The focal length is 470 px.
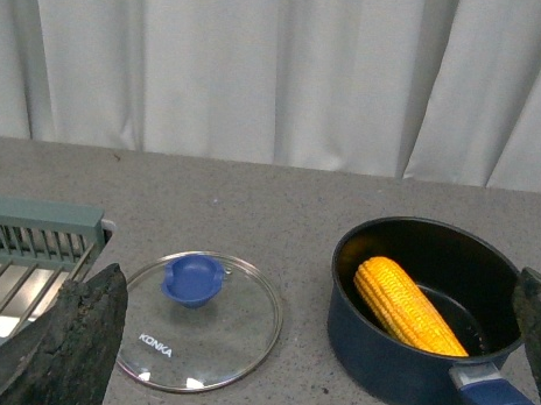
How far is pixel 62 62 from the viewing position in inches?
25.89

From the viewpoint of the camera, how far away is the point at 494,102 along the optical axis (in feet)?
2.083

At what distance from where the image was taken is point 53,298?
562 millimetres

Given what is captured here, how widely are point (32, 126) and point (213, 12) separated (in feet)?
1.213

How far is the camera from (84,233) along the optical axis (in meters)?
0.584

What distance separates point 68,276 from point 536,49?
0.670m

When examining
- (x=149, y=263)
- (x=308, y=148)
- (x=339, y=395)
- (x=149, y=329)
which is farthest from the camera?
(x=308, y=148)

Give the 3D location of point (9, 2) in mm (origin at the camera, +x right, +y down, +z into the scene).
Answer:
(-361, -277, 638)

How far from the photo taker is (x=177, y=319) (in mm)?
457

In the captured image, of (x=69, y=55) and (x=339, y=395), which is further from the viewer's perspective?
(x=69, y=55)

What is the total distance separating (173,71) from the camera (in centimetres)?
65.8

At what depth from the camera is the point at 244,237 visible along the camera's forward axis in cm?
57.2

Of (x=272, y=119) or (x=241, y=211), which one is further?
(x=272, y=119)

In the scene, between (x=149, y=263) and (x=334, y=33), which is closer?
(x=149, y=263)

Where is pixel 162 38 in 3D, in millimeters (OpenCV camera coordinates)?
(-147, -224, 632)

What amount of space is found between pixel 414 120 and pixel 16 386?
658mm

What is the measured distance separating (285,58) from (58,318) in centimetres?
60.1

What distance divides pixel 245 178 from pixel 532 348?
60.2 centimetres

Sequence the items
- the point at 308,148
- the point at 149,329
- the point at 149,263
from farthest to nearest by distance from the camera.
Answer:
the point at 308,148
the point at 149,263
the point at 149,329

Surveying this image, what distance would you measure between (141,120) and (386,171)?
0.382 meters

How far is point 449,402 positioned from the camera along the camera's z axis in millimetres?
372

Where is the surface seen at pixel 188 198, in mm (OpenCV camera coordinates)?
(-112, -6, 634)

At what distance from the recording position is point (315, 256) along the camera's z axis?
0.549m
